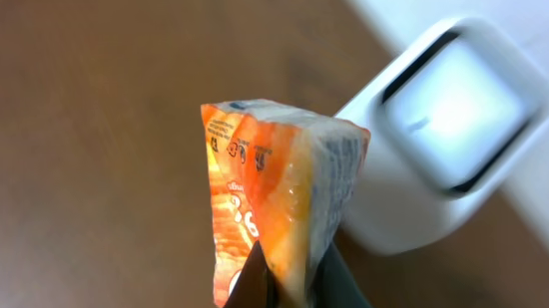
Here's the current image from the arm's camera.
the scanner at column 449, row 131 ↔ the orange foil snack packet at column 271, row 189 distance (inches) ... 5.2
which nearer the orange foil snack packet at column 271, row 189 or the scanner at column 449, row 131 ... orange foil snack packet
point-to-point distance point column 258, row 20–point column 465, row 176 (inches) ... 7.3
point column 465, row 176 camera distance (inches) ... 6.4
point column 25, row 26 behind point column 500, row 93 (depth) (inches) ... 1.2
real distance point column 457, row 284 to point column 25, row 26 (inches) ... 13.0
